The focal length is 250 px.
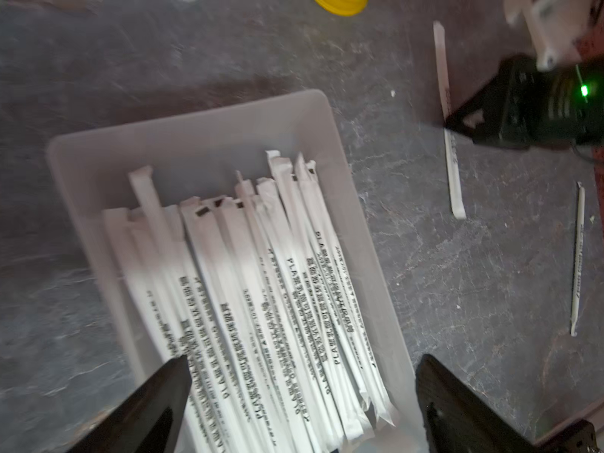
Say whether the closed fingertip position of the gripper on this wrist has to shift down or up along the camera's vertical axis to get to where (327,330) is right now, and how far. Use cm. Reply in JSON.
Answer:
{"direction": "down", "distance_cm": 3.8}

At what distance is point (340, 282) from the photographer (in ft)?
0.783

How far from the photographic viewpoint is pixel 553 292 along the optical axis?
0.389 meters

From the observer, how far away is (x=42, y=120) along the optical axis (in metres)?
0.174

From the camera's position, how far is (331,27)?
0.890ft

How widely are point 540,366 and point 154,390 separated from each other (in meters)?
0.499

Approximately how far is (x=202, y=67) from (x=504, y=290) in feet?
1.430

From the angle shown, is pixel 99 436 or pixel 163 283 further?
pixel 163 283

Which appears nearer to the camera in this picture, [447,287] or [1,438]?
[1,438]

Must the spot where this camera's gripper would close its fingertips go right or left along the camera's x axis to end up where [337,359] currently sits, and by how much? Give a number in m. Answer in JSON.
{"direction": "right", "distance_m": 0.032}

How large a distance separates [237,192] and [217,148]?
0.037 m

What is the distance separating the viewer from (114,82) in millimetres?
192

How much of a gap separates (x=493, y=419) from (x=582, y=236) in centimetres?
56.7

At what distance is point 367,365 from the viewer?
241 mm

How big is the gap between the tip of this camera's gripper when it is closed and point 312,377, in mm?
146

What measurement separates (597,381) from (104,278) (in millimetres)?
689

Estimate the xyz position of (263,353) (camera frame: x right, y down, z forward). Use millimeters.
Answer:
(-32, 98, 211)

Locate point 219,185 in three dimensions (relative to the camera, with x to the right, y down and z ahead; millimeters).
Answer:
(-70, -32, 212)

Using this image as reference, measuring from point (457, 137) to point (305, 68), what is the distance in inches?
8.63

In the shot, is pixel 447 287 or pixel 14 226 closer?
pixel 14 226

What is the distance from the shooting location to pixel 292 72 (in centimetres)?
25.0

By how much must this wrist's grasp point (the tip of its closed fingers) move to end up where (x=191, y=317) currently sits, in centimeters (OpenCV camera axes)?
(-8.2, 1.4, 9.5)

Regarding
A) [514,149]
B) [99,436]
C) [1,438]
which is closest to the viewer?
[99,436]

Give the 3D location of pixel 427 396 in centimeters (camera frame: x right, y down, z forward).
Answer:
(4.3, 5.5, 8.7)

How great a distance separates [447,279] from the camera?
30.7 cm

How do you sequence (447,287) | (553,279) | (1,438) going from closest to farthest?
1. (1,438)
2. (447,287)
3. (553,279)

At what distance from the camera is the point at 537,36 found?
0.718 feet
